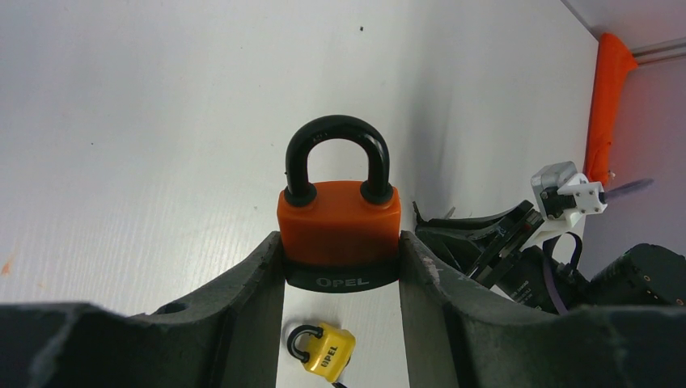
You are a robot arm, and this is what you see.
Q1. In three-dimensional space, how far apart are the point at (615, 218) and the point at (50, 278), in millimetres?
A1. About 906 millimetres, straight-line.

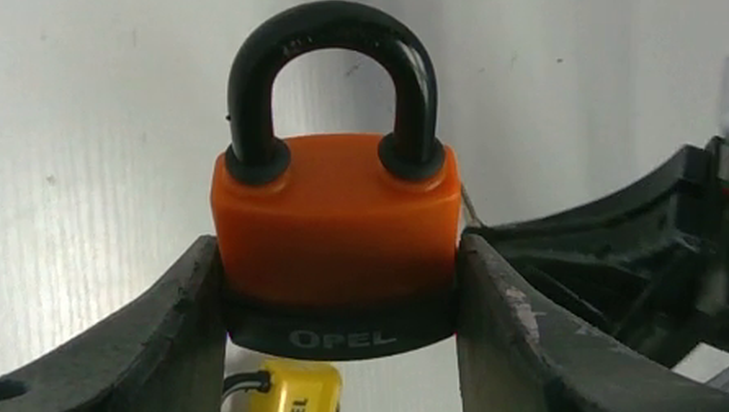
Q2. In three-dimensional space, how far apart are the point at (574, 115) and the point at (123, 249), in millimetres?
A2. About 342 millimetres, straight-line.

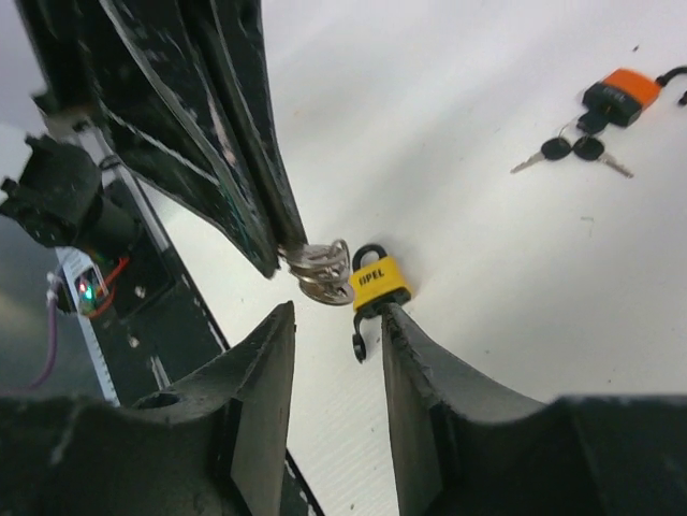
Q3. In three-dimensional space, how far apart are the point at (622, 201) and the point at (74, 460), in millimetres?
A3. About 423 millimetres, straight-line.

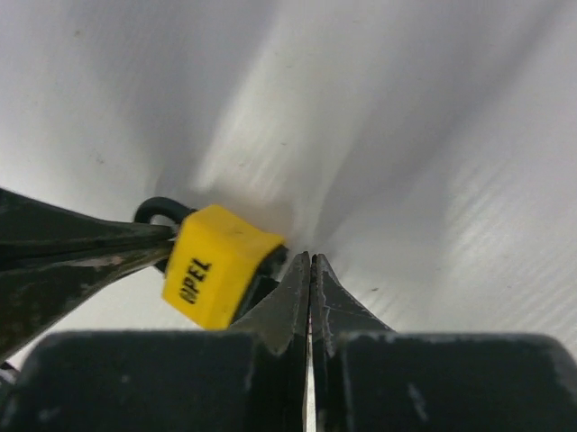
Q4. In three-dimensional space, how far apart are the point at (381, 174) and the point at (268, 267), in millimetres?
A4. About 56 millimetres, straight-line.

